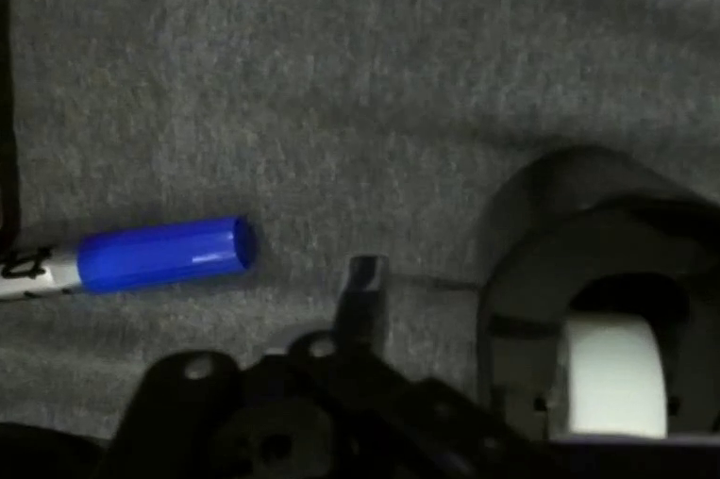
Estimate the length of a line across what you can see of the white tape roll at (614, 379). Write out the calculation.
Physical span ≈ 2.1 cm
Edges: (565, 375), (663, 375)
Apparent span = 663 - 565 = 98 px
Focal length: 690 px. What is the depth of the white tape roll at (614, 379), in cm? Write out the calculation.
Distance = focal length · physical span / apparent span = 690 · 2.1 / 98 = 14.8 cm
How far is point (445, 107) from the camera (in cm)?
19.7
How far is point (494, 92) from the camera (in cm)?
19.6
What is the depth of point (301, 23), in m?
0.19
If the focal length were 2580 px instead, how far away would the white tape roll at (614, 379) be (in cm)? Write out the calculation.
Distance = focal length · physical span / apparent span = 2580 · 2.1 / 98 = 55.3 cm
